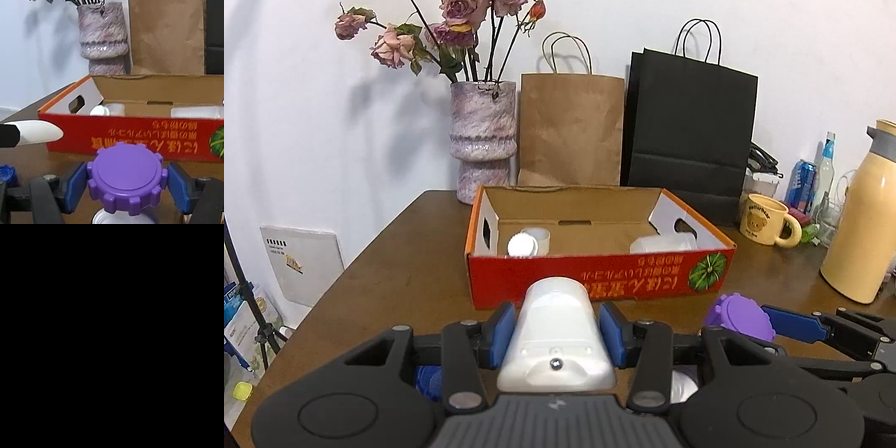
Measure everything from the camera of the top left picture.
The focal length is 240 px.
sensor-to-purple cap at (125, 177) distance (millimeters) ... 132
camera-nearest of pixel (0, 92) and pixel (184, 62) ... pixel (184, 62)
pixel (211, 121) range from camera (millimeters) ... 294
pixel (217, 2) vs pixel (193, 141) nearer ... pixel (193, 141)
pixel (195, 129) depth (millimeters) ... 305
